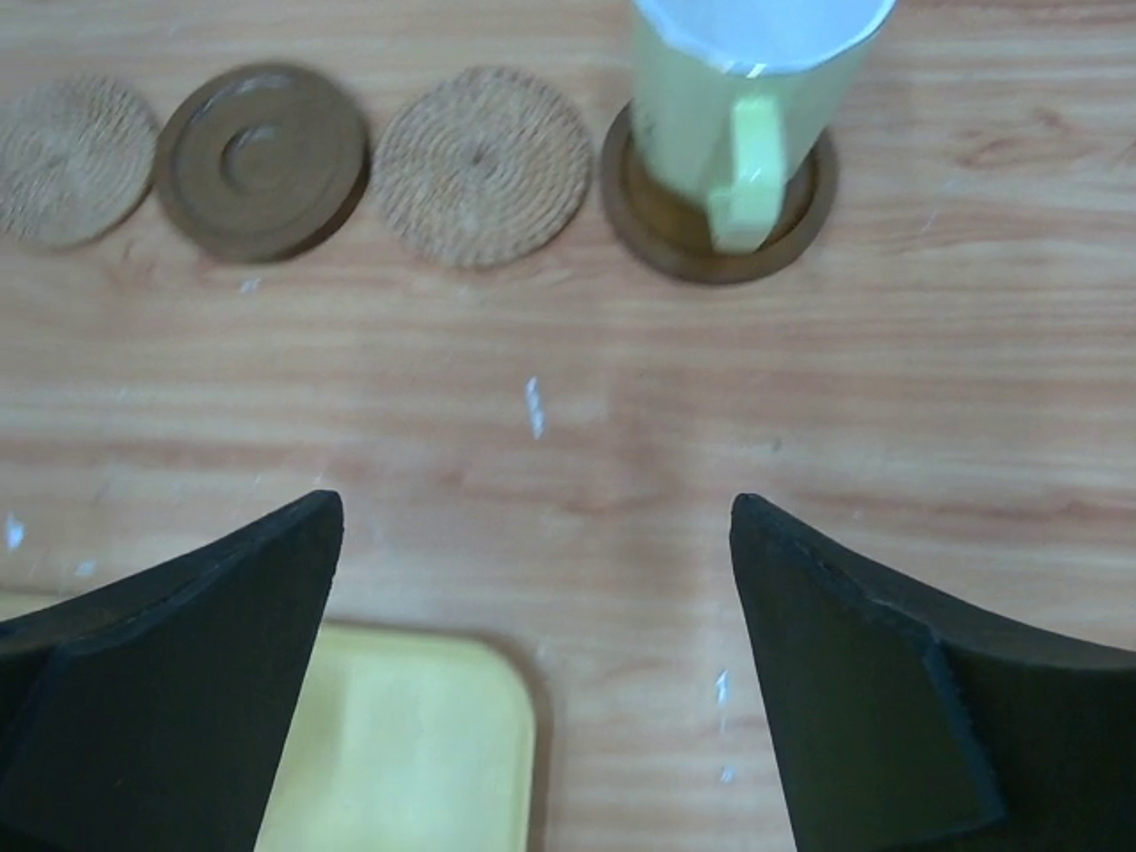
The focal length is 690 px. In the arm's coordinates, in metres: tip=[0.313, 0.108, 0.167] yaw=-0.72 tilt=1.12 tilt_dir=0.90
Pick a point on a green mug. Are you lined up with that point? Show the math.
Green mug: at (739, 89)
Where the gripper would land if lowered vertically: (578, 553)
Gap right in the image ≈ 0.058 m
Gap up in the image ≈ 0.135 m
Image right, in the arm's axes = (cos(yaw), sin(yaw)) = (cos(-0.72), sin(-0.72)) = (0.752, -0.659)
Image up, in the arm's axes = (-sin(yaw), cos(yaw)) = (0.659, 0.752)
Move = gap right × image right + gap up × image up = 0.058 × (0.752, -0.659) + 0.135 × (0.659, 0.752) = (0.133, 0.063) m
Target = tip + move = (0.313, 0.108) + (0.133, 0.063) = (0.446, 0.171) m
Distance to move = √(0.133² + 0.063²) = 0.147 m
Lined up (within 0.02 m)? 0.147 ≥ 0.02, so no
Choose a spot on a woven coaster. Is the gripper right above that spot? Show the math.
Woven coaster: at (483, 164)
Where the gripper would land if lowered vertically: (578, 553)
Gap right in the image ≈ -0.045 m
Gap up in the image ≈ 0.186 m
Image right, in the arm's axes = (cos(yaw), sin(yaw)) = (cos(-0.72), sin(-0.72)) = (0.752, -0.659)
Image up, in the arm's axes = (-sin(yaw), cos(yaw)) = (0.659, 0.752)
Move = gap right × image right + gap up × image up = -0.045 × (0.752, -0.659) + 0.186 × (0.659, 0.752) = (0.089, 0.170) m
Target = tip + move = (0.313, 0.108) + (0.089, 0.170) = (0.402, 0.278) m
Distance to move = √(0.089² + 0.170²) = 0.192 m
Lined up (within 0.02 m)? 0.192 ≥ 0.02, so no
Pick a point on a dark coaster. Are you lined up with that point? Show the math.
Dark coaster: at (261, 155)
Where the gripper would land if lowered vertically: (578, 553)
Gap right in the image ≈ -0.158 m
Gap up in the image ≈ 0.197 m
Image right, in the arm's axes = (cos(yaw), sin(yaw)) = (cos(-0.72), sin(-0.72)) = (0.752, -0.659)
Image up, in the arm's axes = (-sin(yaw), cos(yaw)) = (0.659, 0.752)
Move = gap right × image right + gap up × image up = -0.158 × (0.752, -0.659) + 0.197 × (0.659, 0.752) = (0.011, 0.252) m
Target = tip + move = (0.313, 0.108) + (0.011, 0.252) = (0.324, 0.360) m
Distance to move = √(0.011² + 0.252²) = 0.252 m
Lined up (within 0.02 m)? 0.252 ≥ 0.02, so no
